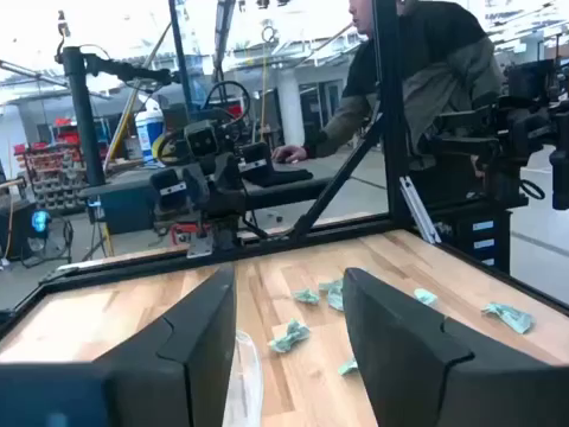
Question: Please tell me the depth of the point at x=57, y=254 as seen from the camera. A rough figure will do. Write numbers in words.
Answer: three thousand four hundred forty-nine millimetres

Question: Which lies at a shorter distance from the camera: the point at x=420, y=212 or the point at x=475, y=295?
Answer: the point at x=475, y=295

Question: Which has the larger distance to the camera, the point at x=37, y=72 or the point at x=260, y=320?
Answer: the point at x=37, y=72

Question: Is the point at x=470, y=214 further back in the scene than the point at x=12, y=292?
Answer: no

